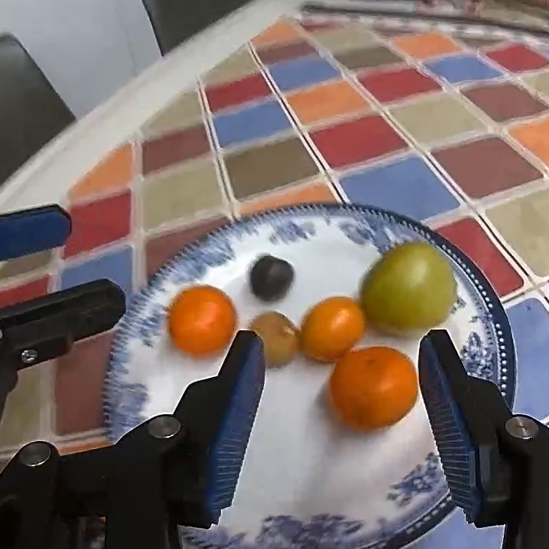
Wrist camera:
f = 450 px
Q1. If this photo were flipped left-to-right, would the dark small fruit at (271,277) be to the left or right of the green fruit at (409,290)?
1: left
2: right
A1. 2

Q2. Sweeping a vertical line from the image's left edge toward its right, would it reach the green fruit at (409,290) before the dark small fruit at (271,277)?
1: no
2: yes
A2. 1

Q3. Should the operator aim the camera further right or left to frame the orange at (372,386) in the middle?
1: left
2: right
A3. 2

